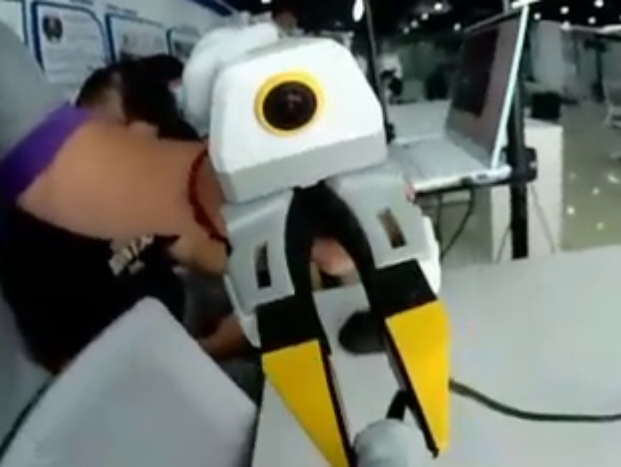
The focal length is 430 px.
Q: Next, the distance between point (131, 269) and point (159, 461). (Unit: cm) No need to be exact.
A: 62 cm
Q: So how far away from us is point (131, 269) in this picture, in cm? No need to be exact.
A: 86 cm
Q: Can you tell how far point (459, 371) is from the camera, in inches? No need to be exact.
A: 16 in
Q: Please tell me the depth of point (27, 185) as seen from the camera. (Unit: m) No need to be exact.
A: 0.32 m
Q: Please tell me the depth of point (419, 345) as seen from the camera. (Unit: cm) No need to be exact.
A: 13 cm
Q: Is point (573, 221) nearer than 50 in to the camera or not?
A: No
